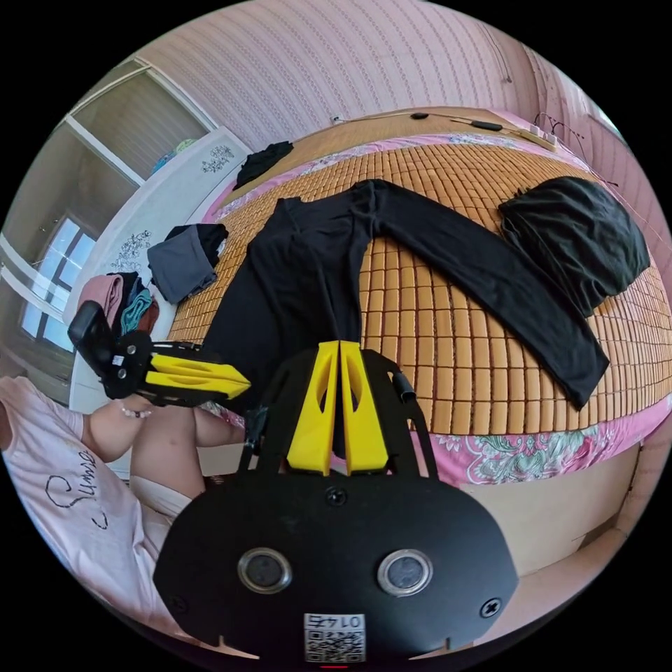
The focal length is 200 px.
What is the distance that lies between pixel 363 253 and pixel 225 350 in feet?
1.011

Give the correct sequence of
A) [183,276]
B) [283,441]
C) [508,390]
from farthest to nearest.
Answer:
[183,276]
[508,390]
[283,441]

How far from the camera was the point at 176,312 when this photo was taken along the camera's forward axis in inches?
22.22

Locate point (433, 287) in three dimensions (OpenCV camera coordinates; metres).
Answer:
(0.131, -0.073, 0.237)

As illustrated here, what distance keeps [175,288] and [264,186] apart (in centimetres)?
59.8

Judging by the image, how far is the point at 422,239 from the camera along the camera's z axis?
26.1 cm

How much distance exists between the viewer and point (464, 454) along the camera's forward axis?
0.165 meters

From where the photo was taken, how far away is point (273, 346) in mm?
303

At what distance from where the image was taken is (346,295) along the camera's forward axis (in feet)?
0.924

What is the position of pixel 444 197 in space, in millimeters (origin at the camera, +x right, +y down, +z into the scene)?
(209, -277, 281)

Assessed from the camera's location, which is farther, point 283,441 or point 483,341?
point 483,341

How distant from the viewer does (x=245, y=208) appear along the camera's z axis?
0.658 metres

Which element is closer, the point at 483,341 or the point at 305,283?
the point at 483,341

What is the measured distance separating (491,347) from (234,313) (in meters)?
0.435

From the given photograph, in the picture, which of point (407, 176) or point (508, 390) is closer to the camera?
point (508, 390)

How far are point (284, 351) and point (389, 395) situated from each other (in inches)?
9.17

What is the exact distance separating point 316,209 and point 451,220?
0.309 meters

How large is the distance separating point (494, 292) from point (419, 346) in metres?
0.123

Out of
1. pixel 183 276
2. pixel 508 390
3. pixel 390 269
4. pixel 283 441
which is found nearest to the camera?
pixel 283 441

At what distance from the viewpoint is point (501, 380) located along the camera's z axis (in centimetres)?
16.8

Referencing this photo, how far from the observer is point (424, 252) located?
0.820 ft

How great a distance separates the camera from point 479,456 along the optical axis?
0.515ft

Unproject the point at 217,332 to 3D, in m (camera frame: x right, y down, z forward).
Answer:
(-0.255, -0.022, 0.377)
